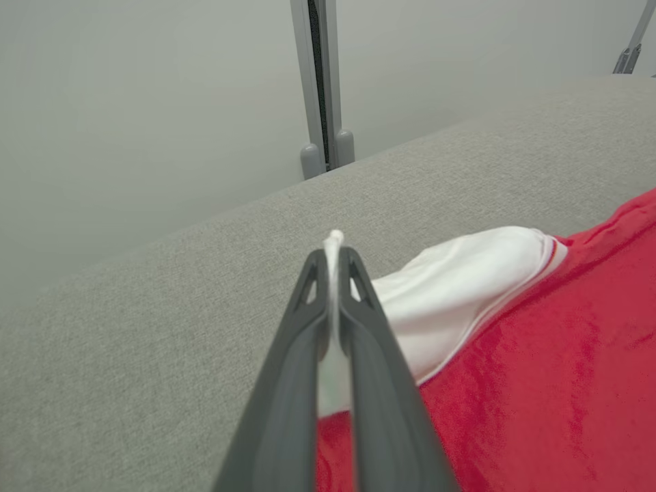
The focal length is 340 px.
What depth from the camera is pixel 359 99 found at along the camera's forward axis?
654mm

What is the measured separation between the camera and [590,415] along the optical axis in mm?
146

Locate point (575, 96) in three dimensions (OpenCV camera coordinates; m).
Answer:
(0.339, -0.205, 0.432)

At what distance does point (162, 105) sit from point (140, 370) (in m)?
0.43

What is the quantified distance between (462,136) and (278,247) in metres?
0.26

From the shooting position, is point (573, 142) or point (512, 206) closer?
point (512, 206)

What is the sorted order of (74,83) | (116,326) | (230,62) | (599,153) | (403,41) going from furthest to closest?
(403,41)
(230,62)
(74,83)
(599,153)
(116,326)

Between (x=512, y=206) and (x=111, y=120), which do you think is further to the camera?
(x=111, y=120)

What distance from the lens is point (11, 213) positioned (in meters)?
0.50

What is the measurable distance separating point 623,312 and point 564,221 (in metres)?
0.10

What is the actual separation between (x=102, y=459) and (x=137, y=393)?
0.120ft

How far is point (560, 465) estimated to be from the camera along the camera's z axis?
0.441 ft

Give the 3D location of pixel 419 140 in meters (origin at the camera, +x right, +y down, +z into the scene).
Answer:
(0.111, -0.128, 0.396)

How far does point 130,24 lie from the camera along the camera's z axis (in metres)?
0.43

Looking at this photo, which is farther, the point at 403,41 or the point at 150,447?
the point at 403,41

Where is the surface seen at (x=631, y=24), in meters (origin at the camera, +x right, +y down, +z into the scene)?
(0.836, -0.612, 0.844)

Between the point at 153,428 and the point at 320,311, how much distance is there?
0.526 ft

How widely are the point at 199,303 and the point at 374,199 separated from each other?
6.91 inches

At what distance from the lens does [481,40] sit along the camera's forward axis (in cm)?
68.6

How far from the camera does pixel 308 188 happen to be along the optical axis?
0.34 meters

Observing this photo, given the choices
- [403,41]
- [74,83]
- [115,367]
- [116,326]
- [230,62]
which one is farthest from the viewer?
[403,41]

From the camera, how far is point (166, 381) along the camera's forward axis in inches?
7.85

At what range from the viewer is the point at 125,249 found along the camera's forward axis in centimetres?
60.4
